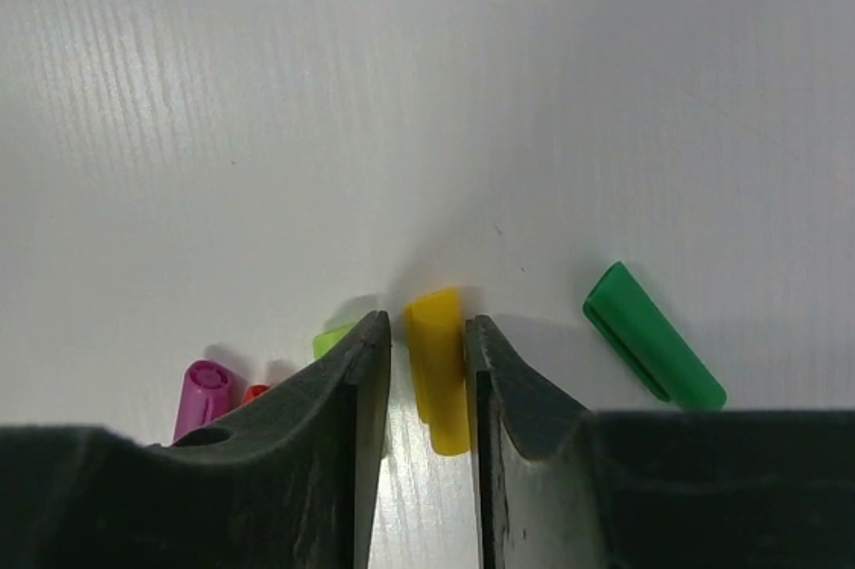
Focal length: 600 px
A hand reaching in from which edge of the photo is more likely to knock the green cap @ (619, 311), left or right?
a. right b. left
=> a
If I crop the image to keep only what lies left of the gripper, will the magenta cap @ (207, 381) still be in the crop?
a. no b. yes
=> b
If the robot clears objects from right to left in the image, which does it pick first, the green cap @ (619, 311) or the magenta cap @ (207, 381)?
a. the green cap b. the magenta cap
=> a
